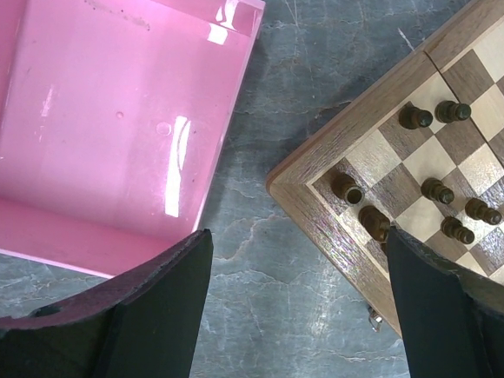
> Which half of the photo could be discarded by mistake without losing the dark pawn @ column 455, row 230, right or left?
left
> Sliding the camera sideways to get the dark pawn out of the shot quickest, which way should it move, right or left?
left
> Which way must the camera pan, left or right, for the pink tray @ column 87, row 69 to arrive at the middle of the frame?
left
